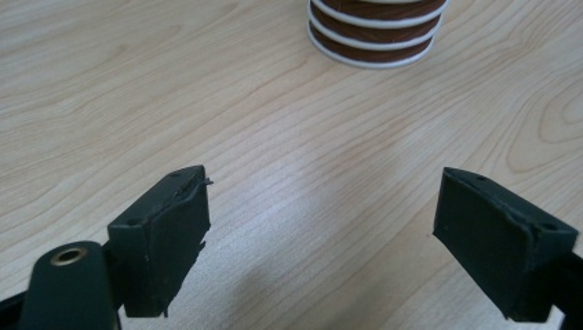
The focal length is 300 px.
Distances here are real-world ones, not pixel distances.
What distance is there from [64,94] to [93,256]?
0.17 metres

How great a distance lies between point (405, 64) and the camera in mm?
191

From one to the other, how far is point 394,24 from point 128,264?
17.1 centimetres

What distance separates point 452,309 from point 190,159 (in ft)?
0.44

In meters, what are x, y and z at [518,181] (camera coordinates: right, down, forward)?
(0.109, 0.008, 0.142)

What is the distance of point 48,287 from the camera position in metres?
0.05

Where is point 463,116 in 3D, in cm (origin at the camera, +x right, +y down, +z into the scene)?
(9.7, -2.7, 16.7)

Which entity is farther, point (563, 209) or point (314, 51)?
point (314, 51)

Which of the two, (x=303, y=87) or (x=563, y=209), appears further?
(x=303, y=87)

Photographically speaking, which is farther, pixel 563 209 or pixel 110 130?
pixel 110 130

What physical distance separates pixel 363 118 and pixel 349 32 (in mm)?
54

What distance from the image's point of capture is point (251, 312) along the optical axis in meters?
0.11

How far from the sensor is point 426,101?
174 mm

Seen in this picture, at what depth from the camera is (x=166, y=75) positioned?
0.19 m

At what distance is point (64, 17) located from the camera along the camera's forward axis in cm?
23.5

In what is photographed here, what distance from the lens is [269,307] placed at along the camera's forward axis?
0.378 ft

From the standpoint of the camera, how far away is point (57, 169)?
0.15 meters
